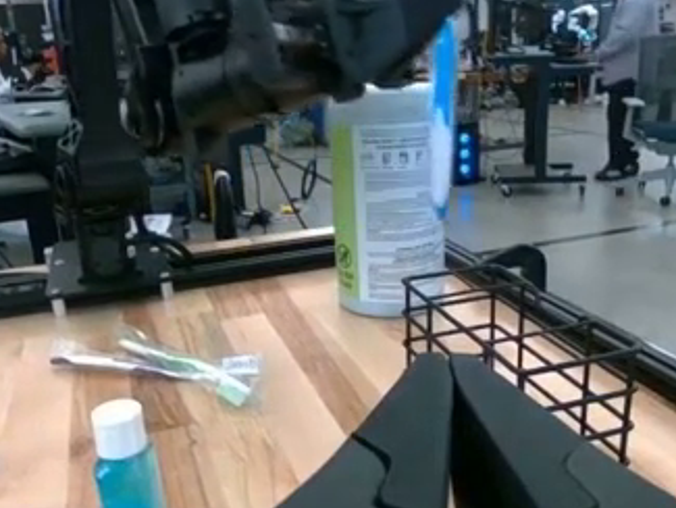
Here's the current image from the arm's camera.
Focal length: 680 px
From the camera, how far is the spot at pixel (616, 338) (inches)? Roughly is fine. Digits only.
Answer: 20
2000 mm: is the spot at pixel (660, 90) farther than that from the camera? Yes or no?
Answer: yes
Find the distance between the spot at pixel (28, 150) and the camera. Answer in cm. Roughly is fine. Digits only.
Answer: 112
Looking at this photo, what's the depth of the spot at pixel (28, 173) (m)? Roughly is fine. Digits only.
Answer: 1.10
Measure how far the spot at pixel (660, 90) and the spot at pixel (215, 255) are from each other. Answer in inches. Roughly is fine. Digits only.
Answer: 161
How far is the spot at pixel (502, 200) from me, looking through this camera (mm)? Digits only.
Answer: 4422
